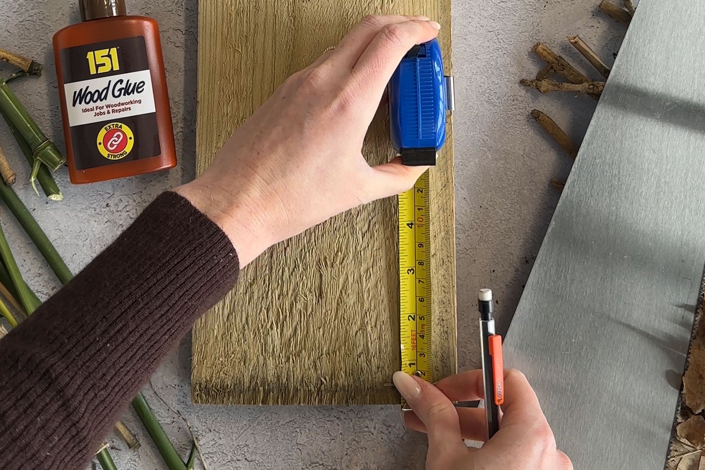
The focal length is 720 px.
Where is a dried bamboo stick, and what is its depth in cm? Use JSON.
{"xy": [564, 86], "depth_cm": 41.5}
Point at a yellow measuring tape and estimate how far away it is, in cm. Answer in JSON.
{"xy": [414, 280], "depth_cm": 39.8}
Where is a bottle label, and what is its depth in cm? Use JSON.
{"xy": [110, 102], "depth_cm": 39.5}
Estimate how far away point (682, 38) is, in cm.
41.0
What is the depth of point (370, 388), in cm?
39.8
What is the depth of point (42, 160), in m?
0.413
